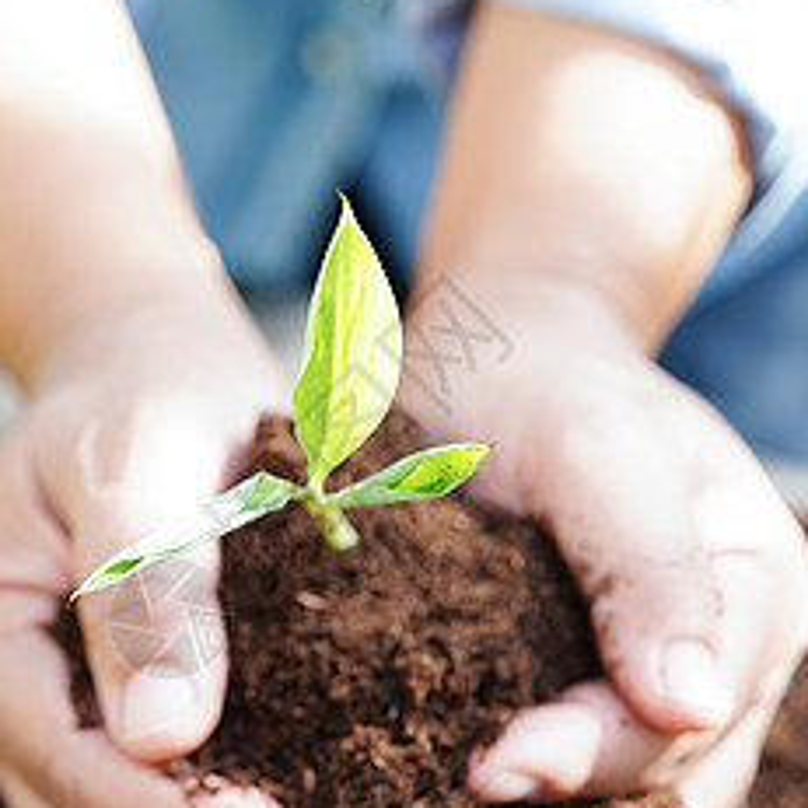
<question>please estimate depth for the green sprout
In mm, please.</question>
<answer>439 millimetres</answer>
